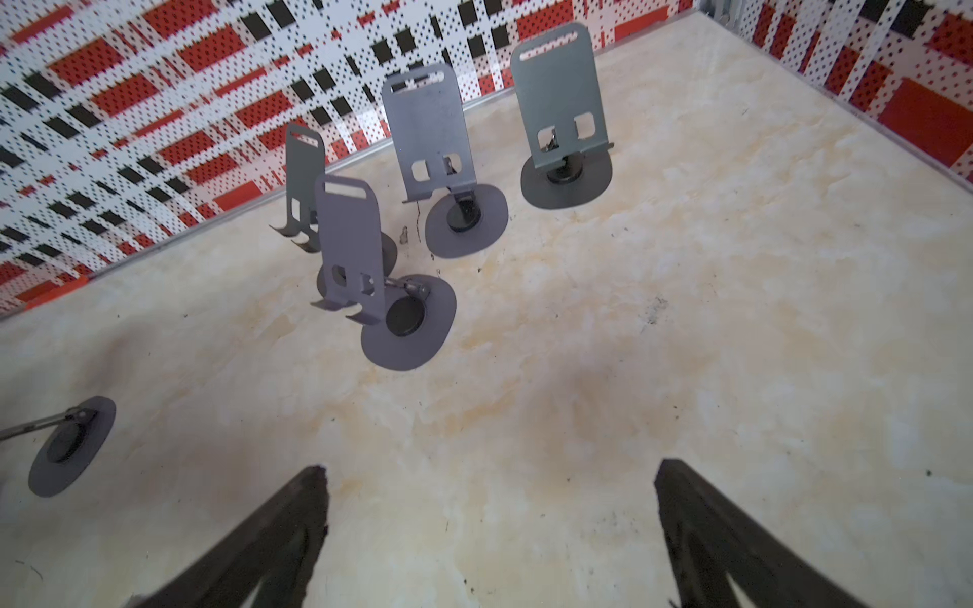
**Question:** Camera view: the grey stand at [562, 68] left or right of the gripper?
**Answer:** It's right for the grey stand at [562, 68].

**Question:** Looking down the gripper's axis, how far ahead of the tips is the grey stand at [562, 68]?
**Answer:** About 223 millimetres, forward only.

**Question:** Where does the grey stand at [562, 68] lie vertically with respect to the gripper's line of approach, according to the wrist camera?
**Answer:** 114 millimetres up.

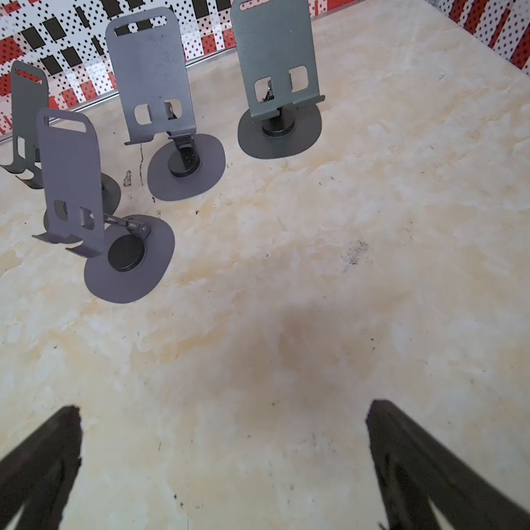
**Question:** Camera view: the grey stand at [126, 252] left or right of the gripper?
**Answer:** It's left for the grey stand at [126, 252].

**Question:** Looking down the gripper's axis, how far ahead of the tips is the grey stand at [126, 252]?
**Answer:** About 176 millimetres, forward only.

